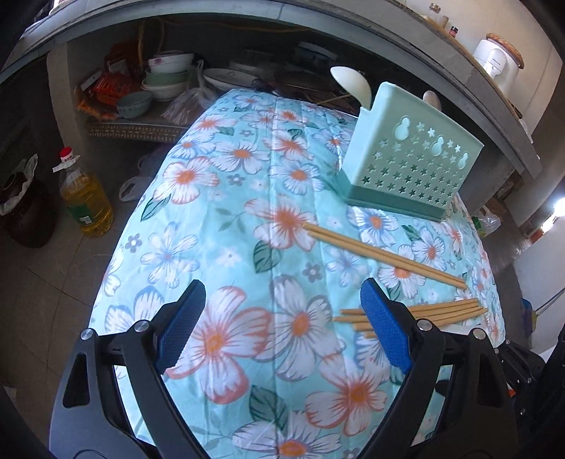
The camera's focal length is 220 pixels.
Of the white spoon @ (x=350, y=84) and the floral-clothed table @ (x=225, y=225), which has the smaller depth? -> The floral-clothed table.
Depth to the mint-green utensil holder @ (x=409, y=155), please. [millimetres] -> Roughly 202 millimetres.
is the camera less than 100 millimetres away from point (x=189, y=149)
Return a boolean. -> False
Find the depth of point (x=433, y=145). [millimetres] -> Roughly 191 millimetres.
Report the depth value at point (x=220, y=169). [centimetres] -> Roughly 21.3 centimetres.
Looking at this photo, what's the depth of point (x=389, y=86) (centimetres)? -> Roughly 15.4 centimetres.
